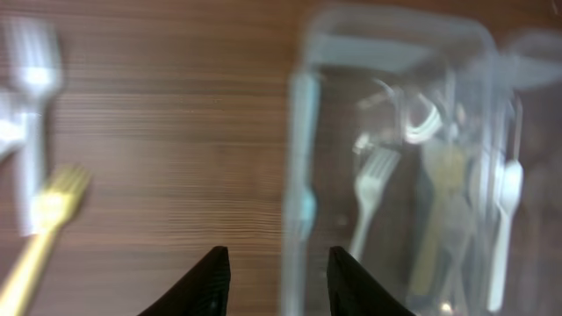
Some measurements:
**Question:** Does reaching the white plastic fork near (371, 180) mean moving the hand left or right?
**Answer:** right

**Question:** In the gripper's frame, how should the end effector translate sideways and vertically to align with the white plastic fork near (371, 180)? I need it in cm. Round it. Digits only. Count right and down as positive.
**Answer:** 9, 7

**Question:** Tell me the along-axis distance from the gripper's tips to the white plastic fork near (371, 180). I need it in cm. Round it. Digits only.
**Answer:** 17

